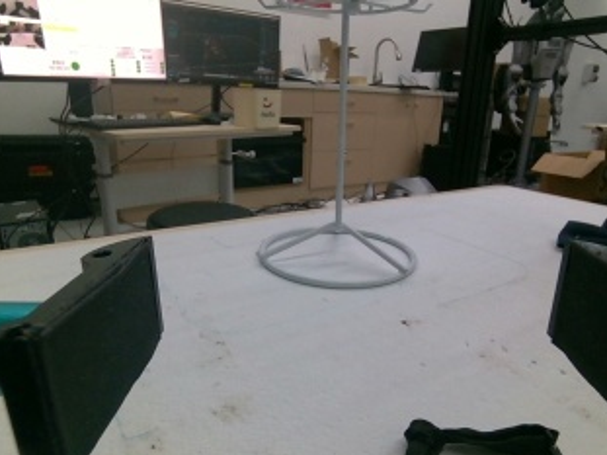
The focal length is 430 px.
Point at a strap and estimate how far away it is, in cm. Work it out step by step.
Position in the image: (526, 442)
Opposite edges: (408, 444), (555, 444)
Span in pixels = 555 - 408 = 147 px
Physical span ~ 5.7 cm
Distance = focal length * physical span / span in pixels = 430 * 5.7 / 147 = 16.7 cm
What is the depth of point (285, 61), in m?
2.939
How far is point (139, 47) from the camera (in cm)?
159.6
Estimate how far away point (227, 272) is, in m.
0.332
